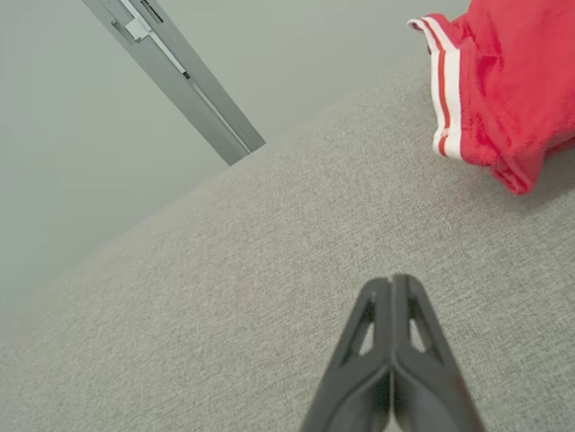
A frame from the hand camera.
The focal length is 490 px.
1. Distance from the surface at (x=214, y=120) to the surface at (x=437, y=391)?
A. 14 inches
B. 63 inches
C. 132 inches
D. 30 inches
D. 30 inches
2. what is distance between the surface at (x=503, y=107) and the surface at (x=438, y=259)
A. 3 inches
B. 2 inches
A. 3 inches
3. Give me the range from the camera to the surface at (x=81, y=394).
A. 13 inches
B. 42 inches
C. 23 inches
A. 13 inches
4. Could you estimate how much farther the surface at (x=214, y=120) is from the camera than the surface at (x=438, y=259)?
A. 23 inches
B. 43 inches
A. 23 inches
5. the depth at the surface at (x=503, y=107)?
A. 8 inches
B. 3 inches
C. 5 inches
A. 8 inches
6. depth check: the surface at (x=437, y=391) vs the surface at (x=398, y=53), which is farther
A. the surface at (x=398, y=53)
B. the surface at (x=437, y=391)
A. the surface at (x=398, y=53)
7. please estimate depth for the surface at (x=342, y=221)
A. 37 inches
B. 11 inches
C. 20 inches
B. 11 inches
